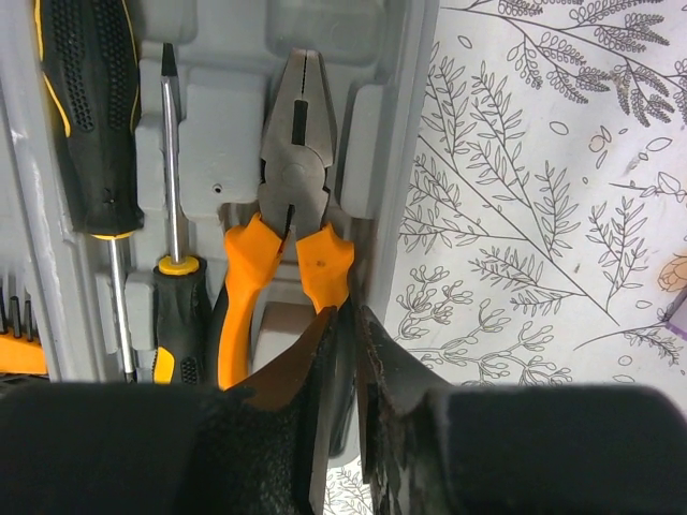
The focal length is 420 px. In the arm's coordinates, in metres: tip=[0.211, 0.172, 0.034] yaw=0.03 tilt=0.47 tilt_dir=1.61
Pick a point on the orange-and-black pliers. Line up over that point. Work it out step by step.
Orange-and-black pliers: at (298, 140)
Where the gripper would land: (345, 300)
Offset right in the image ≈ -0.015 m
Offset up in the image ≈ 0.058 m
Image right, in the arm's axes = (cos(yaw), sin(yaw)) = (cos(0.03), sin(0.03)) = (1.000, 0.030)
Image up, in the arm's axes = (-sin(yaw), cos(yaw)) = (-0.030, 1.000)
Move = offset right · image right + offset up · image up = -0.015 · (1.000, 0.030) + 0.058 · (-0.030, 1.000) = (-0.017, 0.058) m
Target = tip + move = (0.211, 0.172) + (-0.017, 0.058) = (0.194, 0.230) m
Distance to move = √((-0.017)² + 0.058²) = 0.060 m
Already lined up (within 0.02 m)? 0.060 ≥ 0.02, so no
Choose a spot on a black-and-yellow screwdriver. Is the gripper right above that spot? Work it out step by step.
Black-and-yellow screwdriver: at (87, 48)
Where the gripper would land: (345, 300)
Offset right in the image ≈ -0.074 m
Offset up in the image ≈ 0.085 m
Image right, in the arm's axes = (cos(yaw), sin(yaw)) = (cos(0.03), sin(0.03)) = (1.000, 0.030)
Image up, in the arm's axes = (-sin(yaw), cos(yaw)) = (-0.030, 1.000)
Move = offset right · image right + offset up · image up = -0.074 · (1.000, 0.030) + 0.085 · (-0.030, 1.000) = (-0.077, 0.083) m
Target = tip + move = (0.211, 0.172) + (-0.077, 0.083) = (0.134, 0.255) m
Distance to move = √((-0.077)² + 0.083²) = 0.113 m
Lined up (within 0.02 m)? 0.113 ≥ 0.02, so no
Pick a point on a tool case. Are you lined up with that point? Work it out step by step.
Tool case: at (234, 43)
Where the gripper would land: (345, 300)
Offset right in the image ≈ -0.038 m
Offset up in the image ≈ 0.088 m
Image right, in the arm's axes = (cos(yaw), sin(yaw)) = (cos(0.03), sin(0.03)) = (1.000, 0.030)
Image up, in the arm's axes = (-sin(yaw), cos(yaw)) = (-0.030, 1.000)
Move = offset right · image right + offset up · image up = -0.038 · (1.000, 0.030) + 0.088 · (-0.030, 1.000) = (-0.041, 0.087) m
Target = tip + move = (0.211, 0.172) + (-0.041, 0.087) = (0.170, 0.259) m
Distance to move = √((-0.041)² + 0.087²) = 0.096 m
Lined up (within 0.02 m)? 0.096 ≥ 0.02, so no
